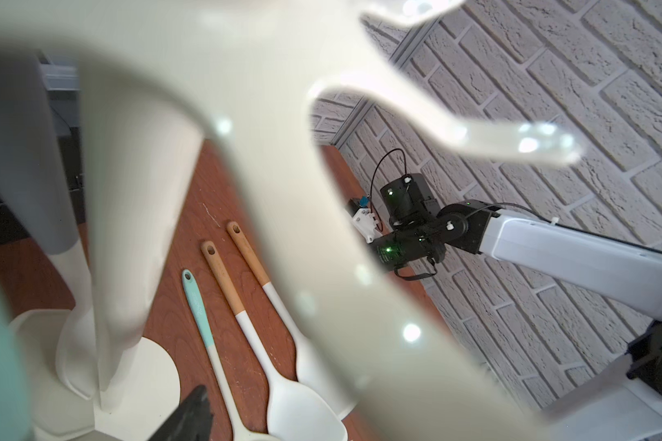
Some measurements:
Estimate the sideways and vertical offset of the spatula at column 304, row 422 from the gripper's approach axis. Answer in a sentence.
The sideways and vertical offset from the gripper's axis to the spatula at column 304, row 422 is 0.5 centimetres left and 30.2 centimetres down.
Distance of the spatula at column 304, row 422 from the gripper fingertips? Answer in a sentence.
From the fingertips, the distance to the spatula at column 304, row 422 comes to 34.6 centimetres.
